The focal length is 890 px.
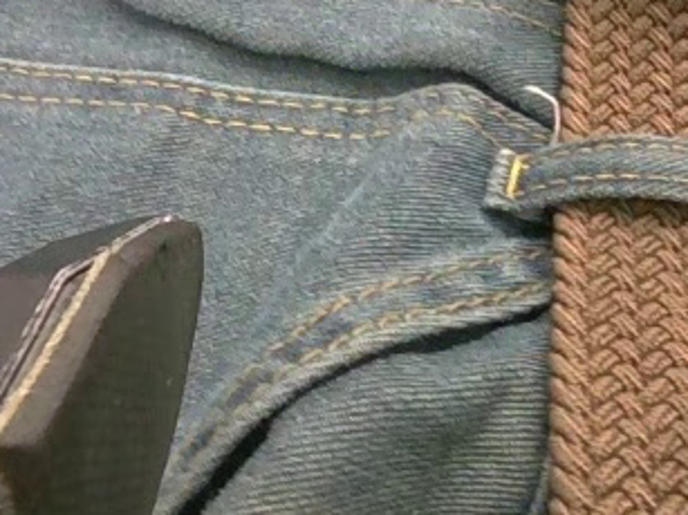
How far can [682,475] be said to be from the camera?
0.359ft

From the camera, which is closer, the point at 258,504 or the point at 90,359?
the point at 90,359

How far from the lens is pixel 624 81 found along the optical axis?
14.9cm

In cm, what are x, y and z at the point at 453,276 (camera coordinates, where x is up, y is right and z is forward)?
(-0.3, 1.7, 13.6)

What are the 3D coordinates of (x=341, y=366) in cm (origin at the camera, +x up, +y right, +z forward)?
(-1.5, 0.0, 12.5)

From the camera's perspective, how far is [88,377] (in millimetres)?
73

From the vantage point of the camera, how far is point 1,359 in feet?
0.231

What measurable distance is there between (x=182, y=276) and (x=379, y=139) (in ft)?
0.202

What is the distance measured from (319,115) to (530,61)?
0.040 m

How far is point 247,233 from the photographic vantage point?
0.157 m

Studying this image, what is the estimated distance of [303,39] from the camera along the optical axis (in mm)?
176

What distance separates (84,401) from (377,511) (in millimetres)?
57

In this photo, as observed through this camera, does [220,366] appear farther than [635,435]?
Yes

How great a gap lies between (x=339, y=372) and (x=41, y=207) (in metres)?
0.073

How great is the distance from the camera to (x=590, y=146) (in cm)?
14.1

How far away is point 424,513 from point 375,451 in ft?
0.035

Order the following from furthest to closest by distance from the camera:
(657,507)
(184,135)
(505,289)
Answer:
(184,135), (505,289), (657,507)

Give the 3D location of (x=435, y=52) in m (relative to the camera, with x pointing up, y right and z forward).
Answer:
(0.039, 0.017, 0.167)

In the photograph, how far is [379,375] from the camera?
0.411 ft

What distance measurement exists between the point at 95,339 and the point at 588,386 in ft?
0.235

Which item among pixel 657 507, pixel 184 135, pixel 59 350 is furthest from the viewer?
pixel 184 135

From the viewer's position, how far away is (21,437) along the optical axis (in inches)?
2.55
